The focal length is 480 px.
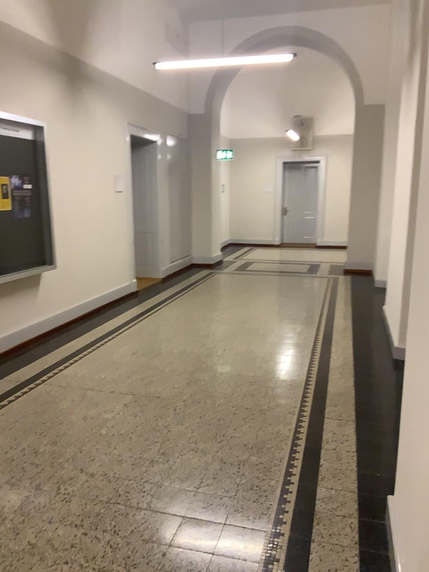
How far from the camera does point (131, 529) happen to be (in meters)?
2.15

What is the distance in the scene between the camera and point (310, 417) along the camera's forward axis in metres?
3.21

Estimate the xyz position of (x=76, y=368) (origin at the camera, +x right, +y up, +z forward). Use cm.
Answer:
(-118, -76, 407)

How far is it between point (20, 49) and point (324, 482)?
14.5ft

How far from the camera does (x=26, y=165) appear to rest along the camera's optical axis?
4484 mm

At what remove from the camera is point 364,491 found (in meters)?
2.43

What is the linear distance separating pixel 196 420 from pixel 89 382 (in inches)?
42.4

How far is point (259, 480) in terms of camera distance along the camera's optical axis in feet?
8.24

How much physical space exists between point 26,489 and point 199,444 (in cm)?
97

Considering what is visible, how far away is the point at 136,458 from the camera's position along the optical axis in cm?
273

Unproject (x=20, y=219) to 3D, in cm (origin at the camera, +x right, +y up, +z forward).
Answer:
(-181, 57, 445)

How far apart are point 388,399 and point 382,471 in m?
1.00

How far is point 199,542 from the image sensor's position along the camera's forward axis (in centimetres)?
206

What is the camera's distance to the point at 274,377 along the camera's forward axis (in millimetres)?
3889

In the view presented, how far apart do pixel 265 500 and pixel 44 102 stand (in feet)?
13.8

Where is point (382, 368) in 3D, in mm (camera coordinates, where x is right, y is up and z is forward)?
(1424, -752, 4020)

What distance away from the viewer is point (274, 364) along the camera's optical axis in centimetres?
417

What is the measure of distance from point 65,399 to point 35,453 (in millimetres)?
717
